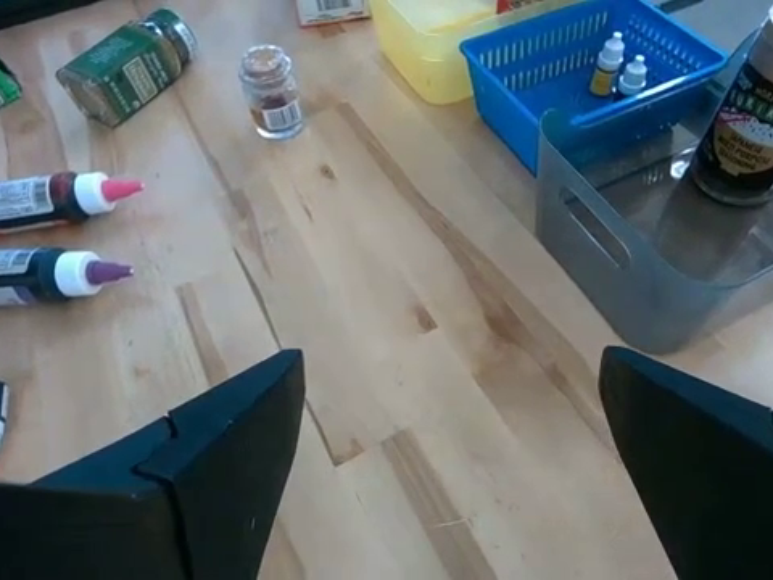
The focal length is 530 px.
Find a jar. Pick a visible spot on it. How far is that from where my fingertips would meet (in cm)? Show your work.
Where the fingertips would meet: pixel (465, 376), depth ~ 10.9 cm
Jar: pixel (266, 79), depth ~ 37.3 cm
Ahead = object depth - fingertip depth = 37.3 - 10.9 = 26.4 cm
Right of the fingertips ~ -11.7 cm
Down from the fingertips ~ -16.7 cm
Total distance = sqrt(ahead**2 + right**2 + down**2) = sqrt(26.4**2 + (-11.7)**2 + (-16.7)**2) = 33.4 cm
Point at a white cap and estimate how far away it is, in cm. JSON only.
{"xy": [635, 73], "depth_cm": 36.6}
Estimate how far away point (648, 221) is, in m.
0.347
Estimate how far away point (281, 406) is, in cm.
9.1
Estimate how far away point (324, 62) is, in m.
0.465
